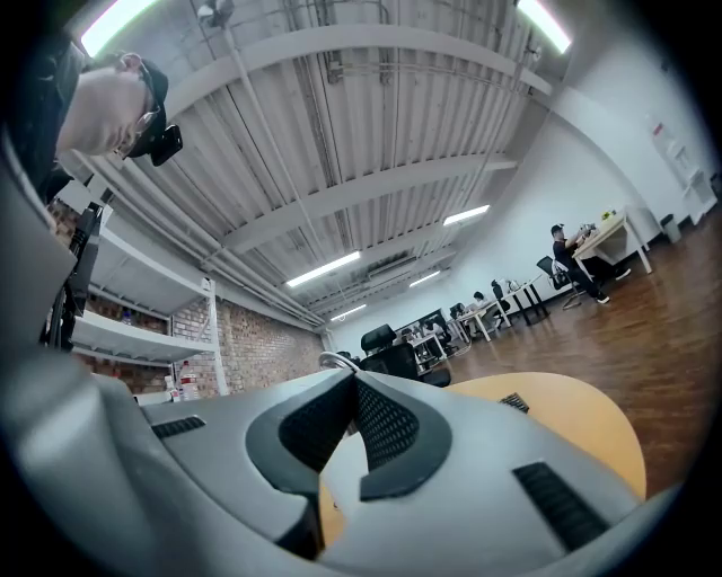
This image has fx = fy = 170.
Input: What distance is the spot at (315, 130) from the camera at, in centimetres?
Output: 127.9 cm
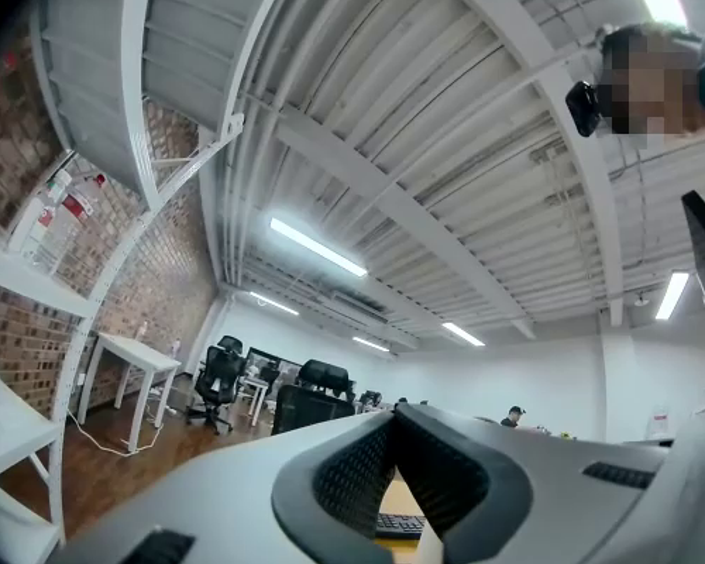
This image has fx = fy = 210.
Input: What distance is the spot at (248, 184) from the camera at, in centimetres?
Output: 200.8 cm
